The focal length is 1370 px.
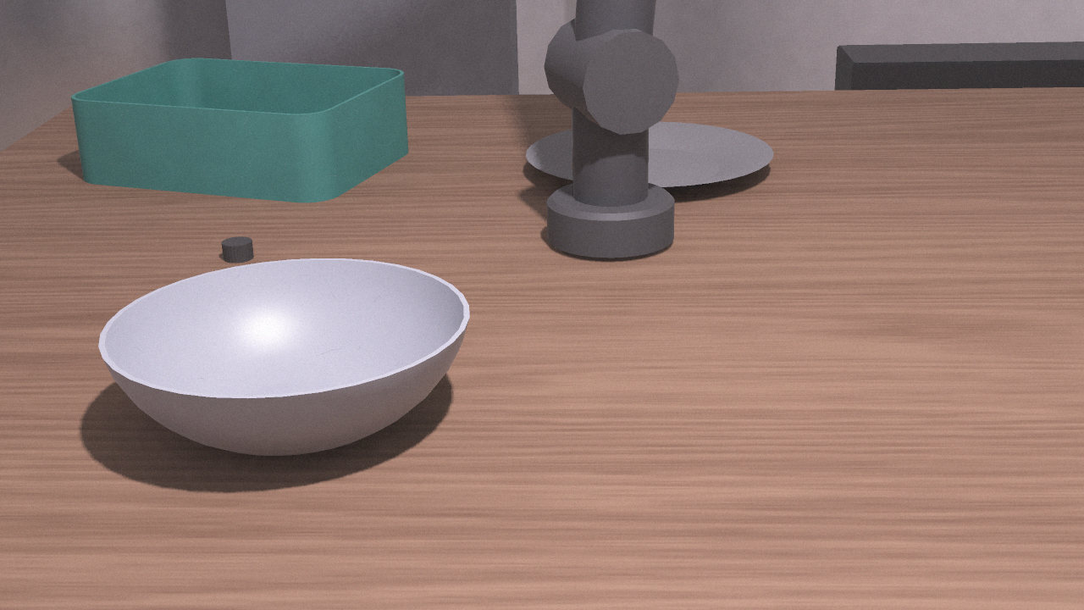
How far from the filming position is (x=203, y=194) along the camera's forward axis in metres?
1.128

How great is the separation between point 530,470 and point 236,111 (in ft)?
1.749

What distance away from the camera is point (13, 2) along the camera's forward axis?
3.784m

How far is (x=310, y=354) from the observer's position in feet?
2.582

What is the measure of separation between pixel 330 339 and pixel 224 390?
0.069m

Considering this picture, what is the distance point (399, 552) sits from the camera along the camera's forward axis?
607 millimetres

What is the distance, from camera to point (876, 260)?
37.17 inches

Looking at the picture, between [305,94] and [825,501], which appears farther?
[305,94]

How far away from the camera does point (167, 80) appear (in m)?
1.281

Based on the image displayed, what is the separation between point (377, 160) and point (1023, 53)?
1585 millimetres

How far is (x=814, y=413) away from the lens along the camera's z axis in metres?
0.726

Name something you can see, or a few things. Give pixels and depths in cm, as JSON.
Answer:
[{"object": "bin", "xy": [240, 137], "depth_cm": 109.7}]

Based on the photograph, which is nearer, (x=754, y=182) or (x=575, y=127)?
(x=575, y=127)

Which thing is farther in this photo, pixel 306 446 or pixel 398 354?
pixel 398 354

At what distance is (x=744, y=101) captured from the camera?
139.1cm

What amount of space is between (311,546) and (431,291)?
0.198 metres

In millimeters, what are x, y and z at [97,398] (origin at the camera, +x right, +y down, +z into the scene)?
(-249, 52, 764)

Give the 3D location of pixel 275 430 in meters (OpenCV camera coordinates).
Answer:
(-0.125, 0.059, 0.642)
